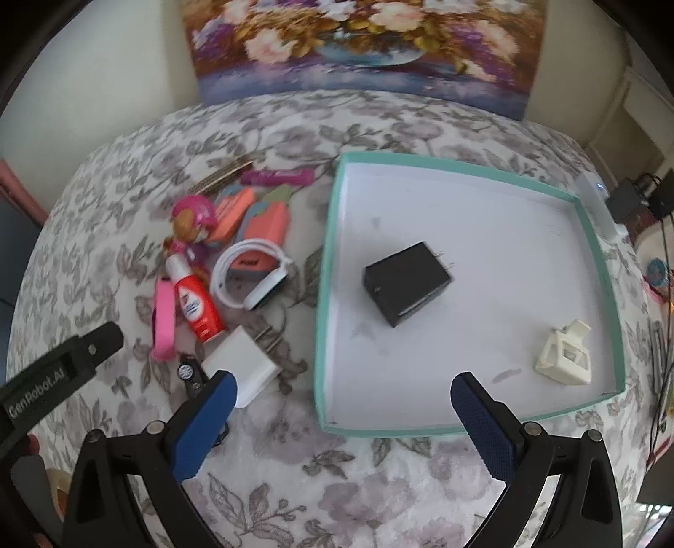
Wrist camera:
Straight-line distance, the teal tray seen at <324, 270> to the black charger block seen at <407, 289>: fifty-seven millimetres.
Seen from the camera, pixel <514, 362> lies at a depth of one hundred seventy-two millimetres.
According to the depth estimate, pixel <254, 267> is one hundred ninety-one millimetres from the camera.
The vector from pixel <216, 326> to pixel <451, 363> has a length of one hundred eighty millimetres.
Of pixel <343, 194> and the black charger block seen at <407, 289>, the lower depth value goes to the black charger block seen at <407, 289>.
